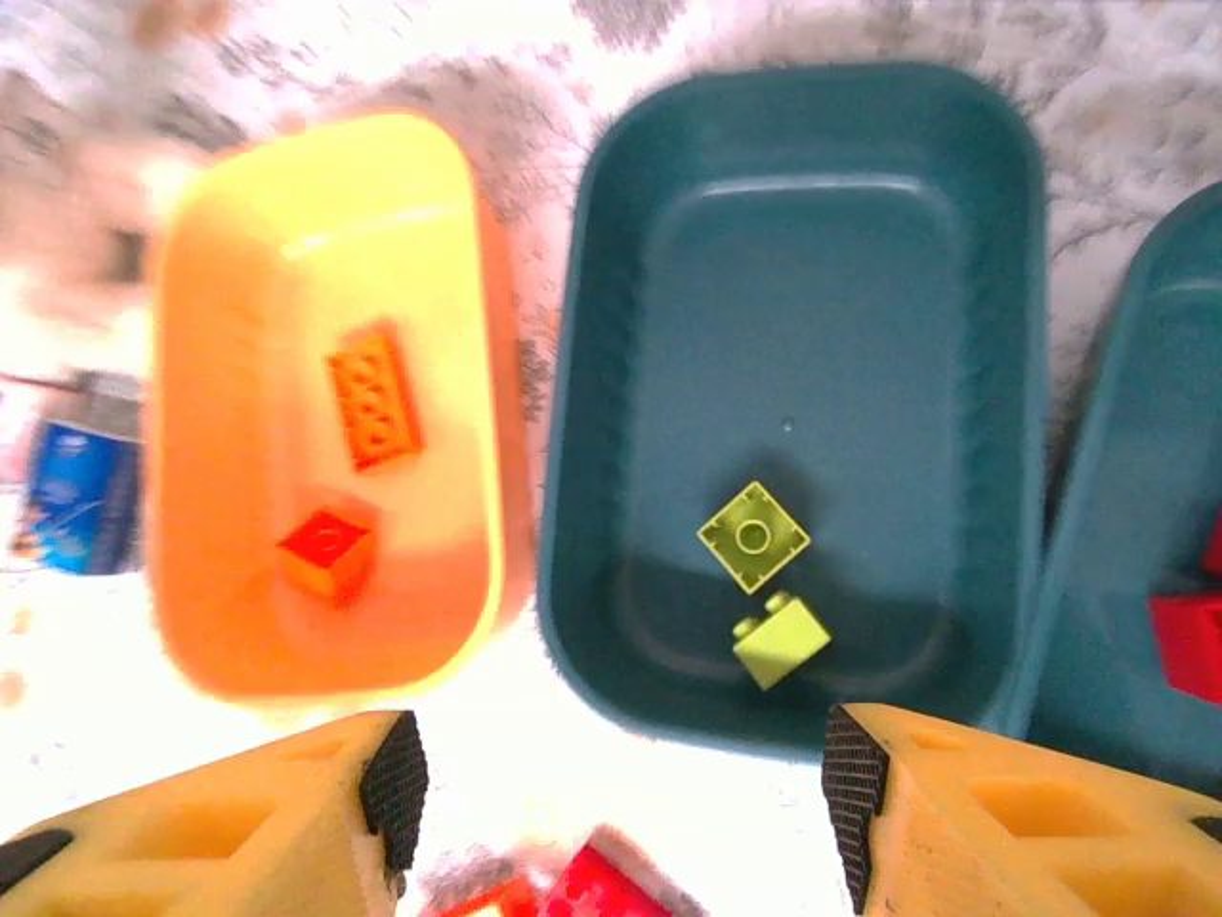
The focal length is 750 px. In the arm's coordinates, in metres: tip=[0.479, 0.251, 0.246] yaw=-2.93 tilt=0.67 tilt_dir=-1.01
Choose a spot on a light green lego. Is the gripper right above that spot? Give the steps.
Light green lego: at (774, 644)
Where the gripper would land: (757, 643)
Offset right in the picture ≈ 0.006 m
Offset up in the picture ≈ 0.000 m
Picture right, in the arm's axes = (cos(yaw), sin(yaw)) = (cos(-2.93), sin(-2.93)) = (-0.978, -0.210)
Picture up, in the arm's axes = (-sin(yaw), cos(yaw)) = (0.210, -0.978)
Move = offset right × picture right + offset up × picture up = 0.006 × (-0.978, -0.210) + 0.000 × (0.210, -0.978) = (-0.006, -0.001) m
Goal = tip + move = (0.479, 0.251) + (-0.006, -0.001) = (0.473, 0.250) m
Length of the move = √((-0.006)² + (-0.001)²) = 0.006 m
Lined up (within 0.02 m)? 0.006 < 0.02, so yes
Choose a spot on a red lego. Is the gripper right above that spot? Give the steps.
Red lego: at (1186, 619)
Where the gripper would land: (757, 643)
Offset right in the picture ≈ 0.142 m
Offset up in the picture ≈ 0.006 m
Picture right, in the arm's axes = (cos(yaw), sin(yaw)) = (cos(-2.93), sin(-2.93)) = (-0.978, -0.210)
Picture up, in the arm's axes = (-sin(yaw), cos(yaw)) = (0.210, -0.978)
Move = offset right × picture right + offset up × picture up = 0.142 × (-0.978, -0.210) + 0.006 × (0.210, -0.978) = (-0.138, -0.036) m
Goal = tip + move = (0.479, 0.251) + (-0.138, -0.036) = (0.341, 0.215) m
Length of the move = √((-0.138)² + (-0.036)²) = 0.143 m
Lined up (within 0.02 m)? 0.143 ≥ 0.02, so no
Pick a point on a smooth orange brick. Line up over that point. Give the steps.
Smooth orange brick: at (367, 371)
Where the gripper would land: (757, 643)
Offset right in the picture ≈ -0.179 m
Offset up in the picture ≈ 0.127 m
Picture right, in the arm's axes = (cos(yaw), sin(yaw)) = (cos(-2.93), sin(-2.93)) = (-0.978, -0.210)
Picture up, in the arm's axes = (-sin(yaw), cos(yaw)) = (0.210, -0.978)
Move = offset right × picture right + offset up × picture up = -0.179 × (-0.978, -0.210) + 0.127 × (0.210, -0.978) = (0.202, -0.087) m
Goal = tip + move = (0.479, 0.251) + (0.202, -0.087) = (0.681, 0.164) m
Length of the move = √(0.202² + (-0.087)²) = 0.220 m
Lined up already (within 0.02 m)? 0.220 ≥ 0.02, so no
